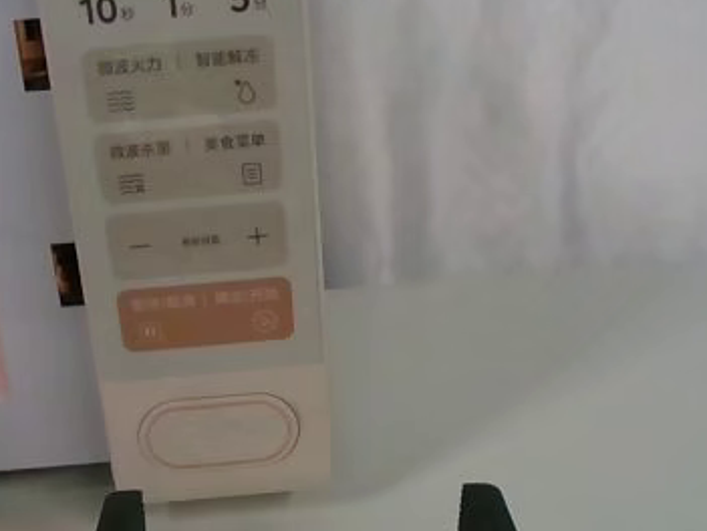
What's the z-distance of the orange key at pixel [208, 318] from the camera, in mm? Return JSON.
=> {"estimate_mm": 265}
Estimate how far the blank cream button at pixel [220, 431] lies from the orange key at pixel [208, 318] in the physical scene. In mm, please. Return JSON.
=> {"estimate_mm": 44}
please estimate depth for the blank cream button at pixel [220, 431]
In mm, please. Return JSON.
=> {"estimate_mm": 281}
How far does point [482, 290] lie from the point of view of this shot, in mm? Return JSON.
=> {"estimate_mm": 505}
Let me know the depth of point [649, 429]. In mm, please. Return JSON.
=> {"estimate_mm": 360}
